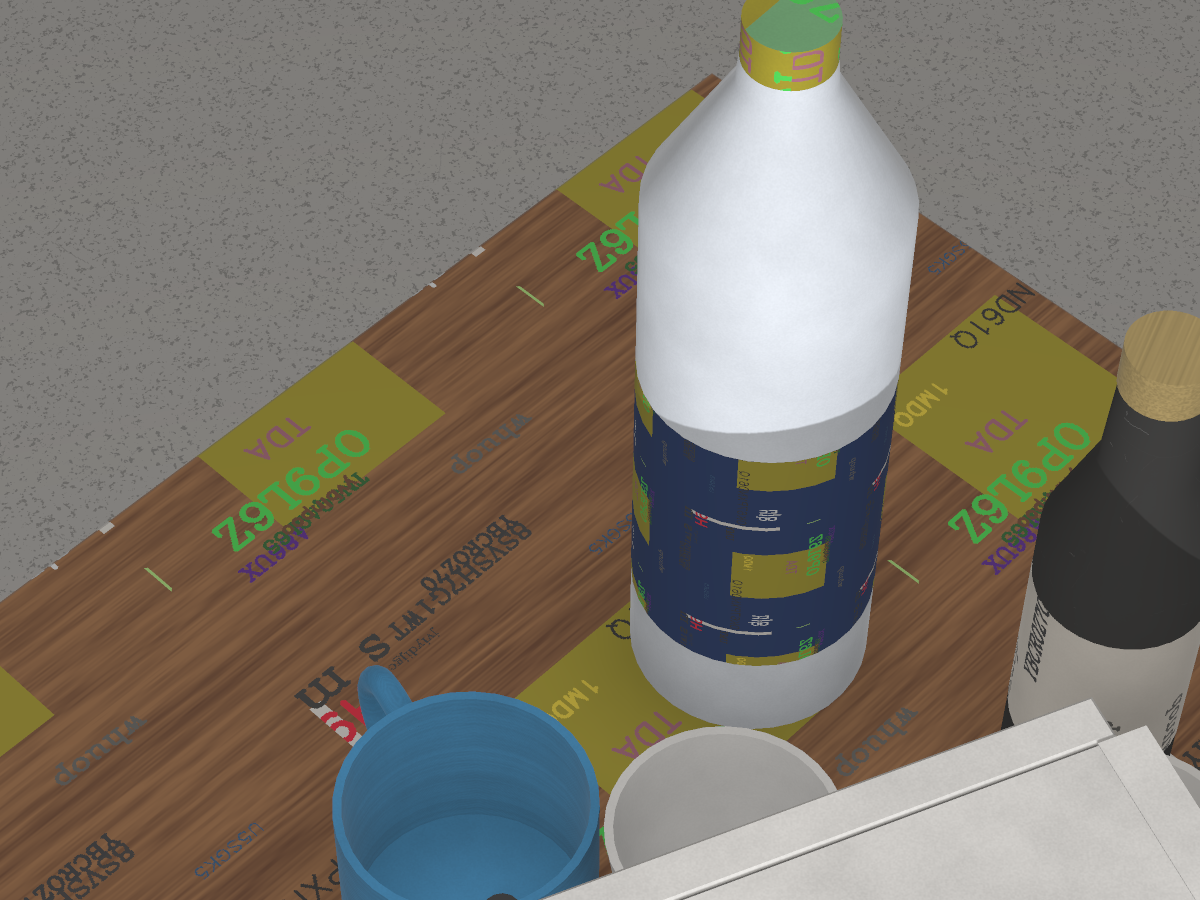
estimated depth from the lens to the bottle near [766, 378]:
39.1 inches
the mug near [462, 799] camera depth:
43.7 inches
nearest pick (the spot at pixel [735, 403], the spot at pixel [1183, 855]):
The spot at pixel [1183, 855]
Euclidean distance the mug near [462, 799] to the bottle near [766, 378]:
8.4 inches
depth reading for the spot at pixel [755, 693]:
44.4 inches
